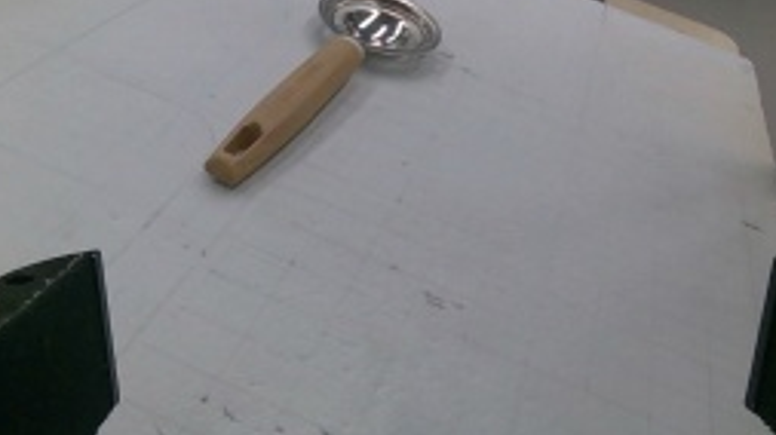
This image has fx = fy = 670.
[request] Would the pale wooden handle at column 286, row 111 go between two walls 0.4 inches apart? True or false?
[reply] false
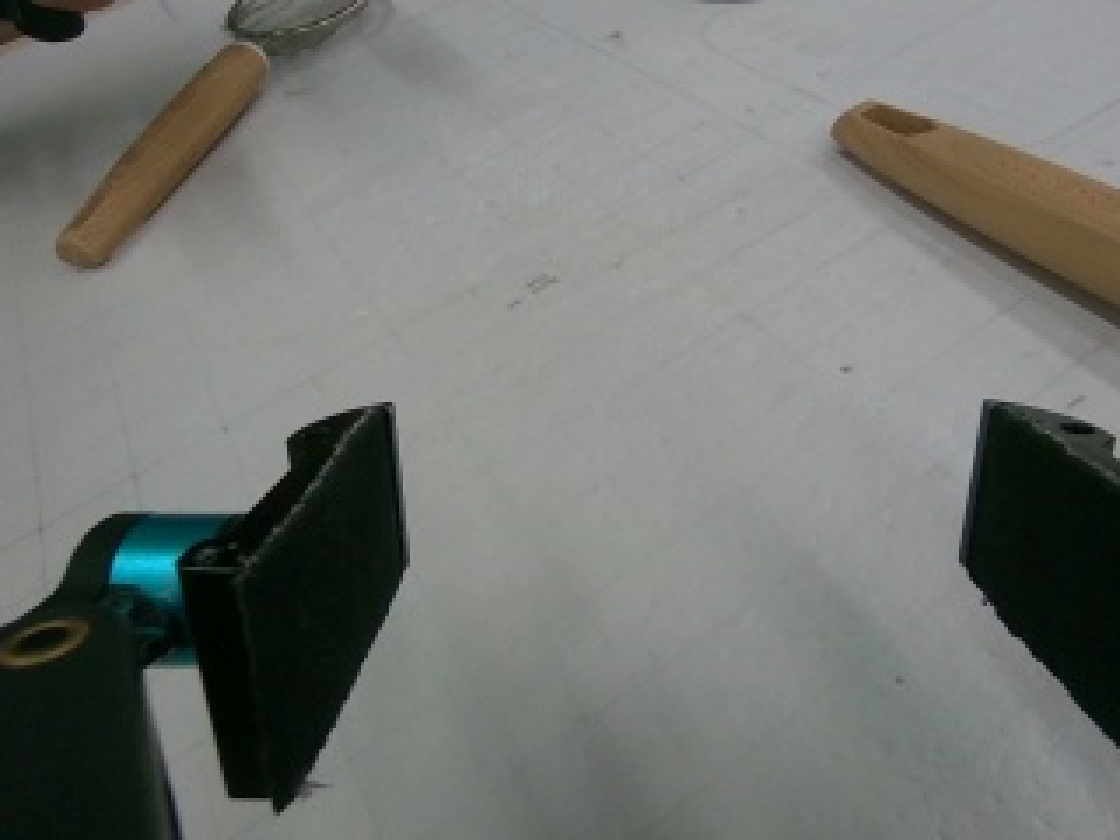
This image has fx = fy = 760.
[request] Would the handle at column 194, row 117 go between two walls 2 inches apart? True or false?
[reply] true
